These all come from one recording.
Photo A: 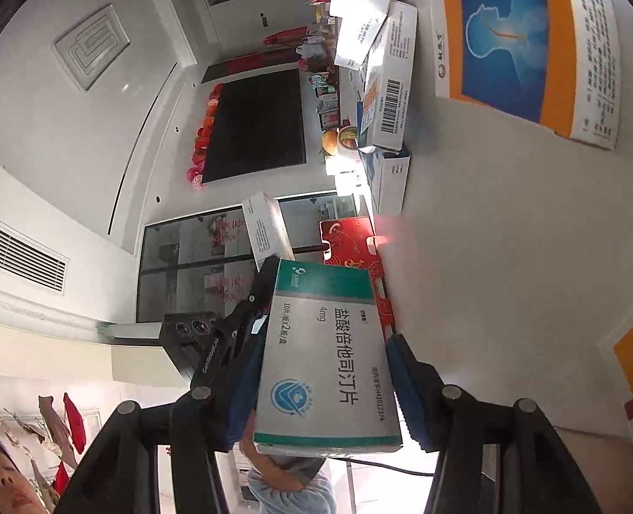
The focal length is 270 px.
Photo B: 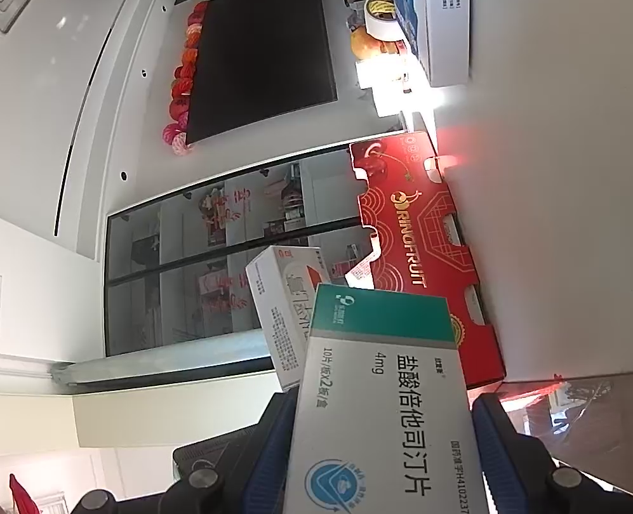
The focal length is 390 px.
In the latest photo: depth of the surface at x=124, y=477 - 6.3 ft.
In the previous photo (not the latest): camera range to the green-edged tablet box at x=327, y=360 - 0.3 ft.
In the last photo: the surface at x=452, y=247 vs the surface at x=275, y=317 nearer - The surface at x=275, y=317.
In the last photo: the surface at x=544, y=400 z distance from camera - 0.6 ft.
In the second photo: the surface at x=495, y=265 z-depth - 0.8 ft.
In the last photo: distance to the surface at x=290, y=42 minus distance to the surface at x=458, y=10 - 8.0 ft.
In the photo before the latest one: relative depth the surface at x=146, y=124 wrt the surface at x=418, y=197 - 7.1 ft.
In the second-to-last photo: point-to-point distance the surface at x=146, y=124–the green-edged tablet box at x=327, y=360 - 11.2 ft.
